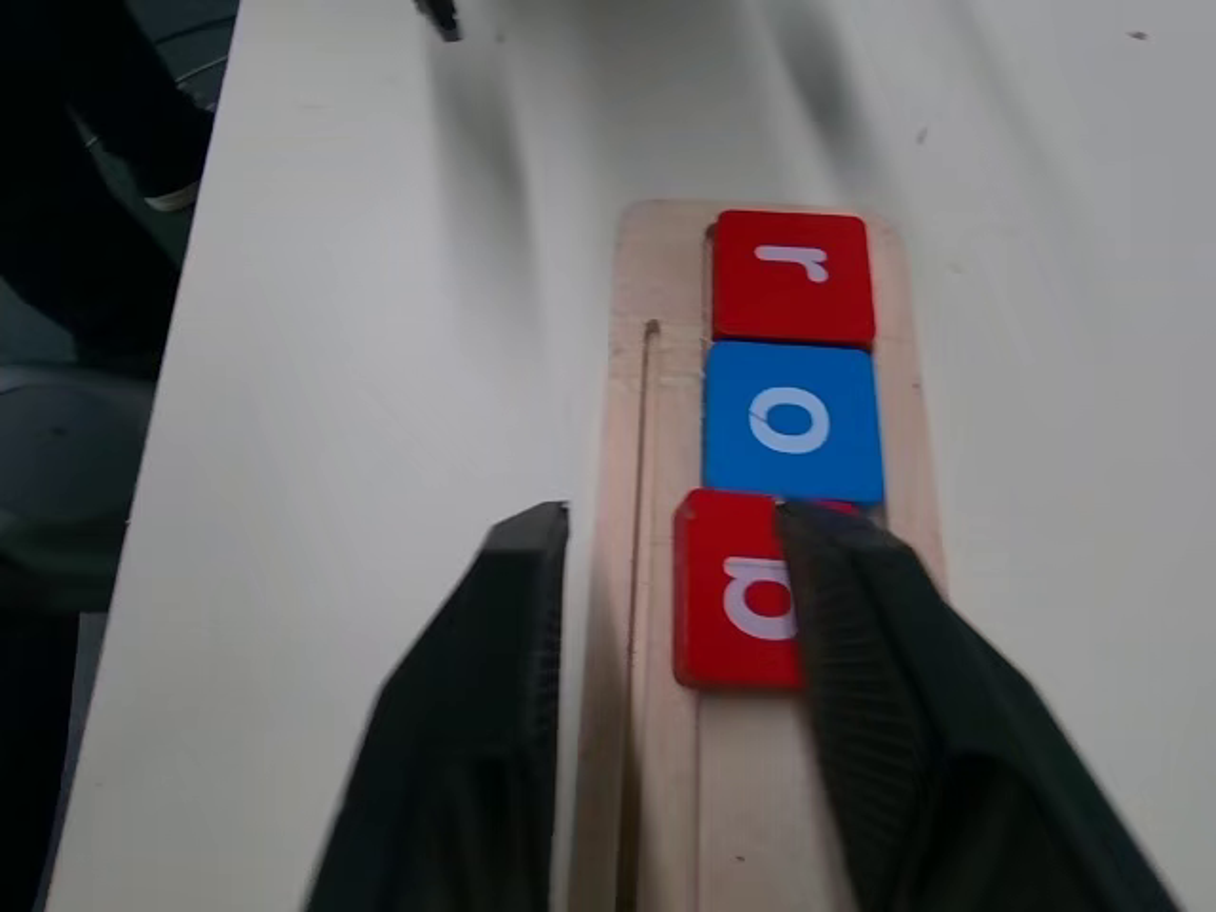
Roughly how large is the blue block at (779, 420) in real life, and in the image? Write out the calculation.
Physical size ≈ 2.8 cm
Endpoints: (705, 416), (878, 427)
Size in pixels = √((878 - 705)² + (427 - 416)²) = 173 px
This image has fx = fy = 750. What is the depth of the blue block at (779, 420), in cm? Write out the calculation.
Depth = focal length × physical size / size in pixels = 750 × 2.8 / 173 = 12.1 cm
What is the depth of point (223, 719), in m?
0.114
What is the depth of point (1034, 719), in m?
0.062
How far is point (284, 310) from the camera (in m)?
0.143
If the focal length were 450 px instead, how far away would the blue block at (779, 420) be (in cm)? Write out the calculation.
Depth = focal length × physical size / size in pixels = 450 × 2.8 / 173 = 7.3 cm
